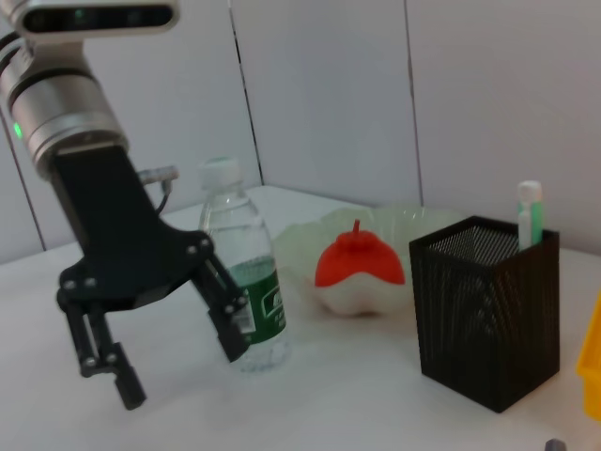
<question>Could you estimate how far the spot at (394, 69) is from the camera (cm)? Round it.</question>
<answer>76 centimeters</answer>
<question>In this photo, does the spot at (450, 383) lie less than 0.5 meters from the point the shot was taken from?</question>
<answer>yes</answer>
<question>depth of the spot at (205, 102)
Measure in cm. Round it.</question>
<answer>101 centimeters</answer>
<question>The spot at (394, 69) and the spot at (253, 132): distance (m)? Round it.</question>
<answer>0.38 meters</answer>
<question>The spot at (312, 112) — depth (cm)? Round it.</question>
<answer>92 centimeters</answer>
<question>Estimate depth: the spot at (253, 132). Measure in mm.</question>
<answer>1075 millimeters</answer>
